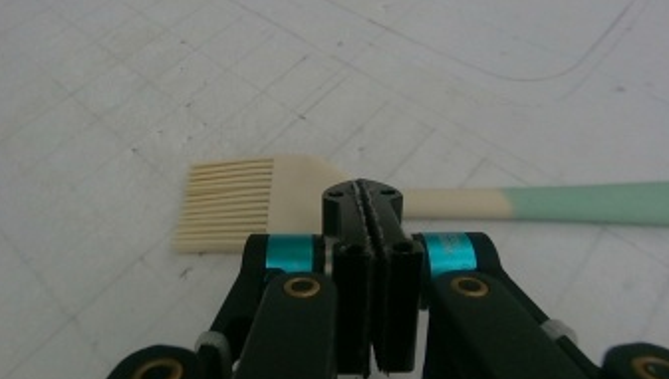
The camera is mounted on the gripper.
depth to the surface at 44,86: 16cm.
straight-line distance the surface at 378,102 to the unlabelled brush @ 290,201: 5cm.
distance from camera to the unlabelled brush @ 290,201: 13cm.
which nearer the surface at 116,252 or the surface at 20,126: The surface at 116,252.
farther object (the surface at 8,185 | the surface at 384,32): The surface at 384,32.
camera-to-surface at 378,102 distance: 15cm.
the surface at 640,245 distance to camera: 12cm.
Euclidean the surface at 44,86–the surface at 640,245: 21cm.
